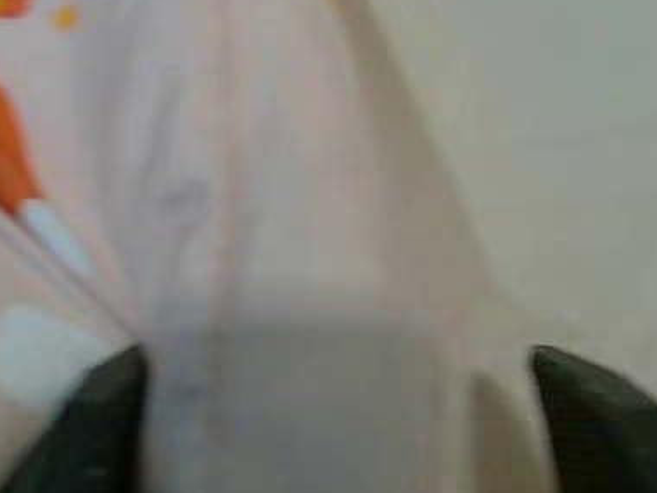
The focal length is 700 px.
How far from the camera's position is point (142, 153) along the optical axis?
104mm

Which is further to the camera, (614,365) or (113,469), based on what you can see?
(614,365)

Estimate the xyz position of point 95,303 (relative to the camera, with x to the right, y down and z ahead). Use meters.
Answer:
(-0.034, 0.008, 0.101)

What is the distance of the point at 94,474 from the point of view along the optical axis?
7.2 centimetres

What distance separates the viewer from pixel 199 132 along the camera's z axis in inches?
3.98

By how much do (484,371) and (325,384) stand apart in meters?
0.038

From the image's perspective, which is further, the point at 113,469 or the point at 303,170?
the point at 303,170

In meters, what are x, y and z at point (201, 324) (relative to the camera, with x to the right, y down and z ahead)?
(-0.017, 0.010, 0.091)

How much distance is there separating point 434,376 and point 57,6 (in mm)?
87

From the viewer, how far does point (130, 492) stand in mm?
79

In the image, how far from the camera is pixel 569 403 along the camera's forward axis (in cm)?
9.4

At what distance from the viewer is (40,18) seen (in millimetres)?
118

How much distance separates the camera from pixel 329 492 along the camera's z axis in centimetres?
8.2

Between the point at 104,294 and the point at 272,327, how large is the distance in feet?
0.092

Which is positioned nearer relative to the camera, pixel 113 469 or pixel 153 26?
pixel 113 469

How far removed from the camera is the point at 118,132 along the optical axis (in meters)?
0.108

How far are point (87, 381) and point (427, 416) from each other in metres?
0.048

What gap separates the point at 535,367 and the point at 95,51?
8.5cm

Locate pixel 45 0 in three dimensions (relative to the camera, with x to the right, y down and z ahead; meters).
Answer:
(-0.048, -0.042, 0.119)

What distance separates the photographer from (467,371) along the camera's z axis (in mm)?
114
